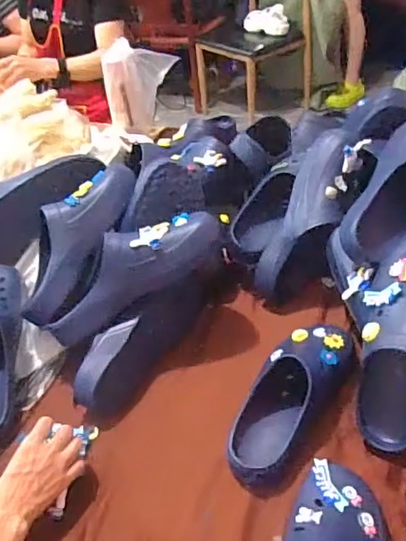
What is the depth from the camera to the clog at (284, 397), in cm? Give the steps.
Opposite edges: (339, 327), (240, 483)
Real size parallel to the image plane ≈ 24.9 cm
Size in pixels = √((339 − 240)² + (483 − 327)²) = 185 px
Focal length ≈ 530 px
Depth = focal length × real size ÷ size in pixels = 530 × 24.9 ÷ 185 = 71.3 cm
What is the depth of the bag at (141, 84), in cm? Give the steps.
Opposite edges: (148, 49), (117, 127)
Real size parallel to the image plane ≈ 21.2 cm
Size in pixels = √((148 − 117)² + (127 − 49)²) = 84 px
Depth = focal length × real size ÷ size in pixels = 530 × 21.2 ÷ 84 = 133.8 cm
